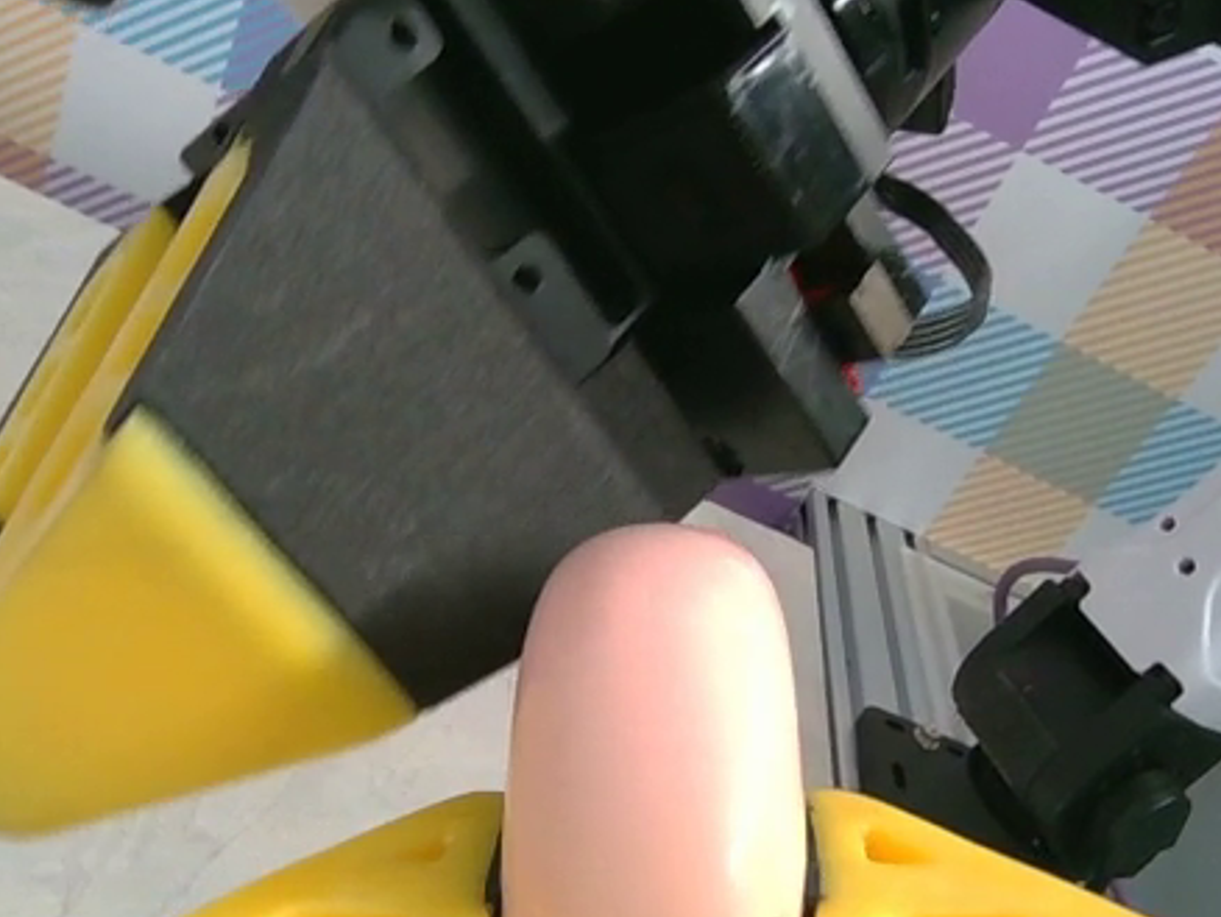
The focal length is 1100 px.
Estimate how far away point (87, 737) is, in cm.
9.0
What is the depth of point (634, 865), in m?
0.06
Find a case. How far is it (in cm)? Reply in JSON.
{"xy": [650, 753], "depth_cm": 6.7}
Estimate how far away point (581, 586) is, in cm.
7.7
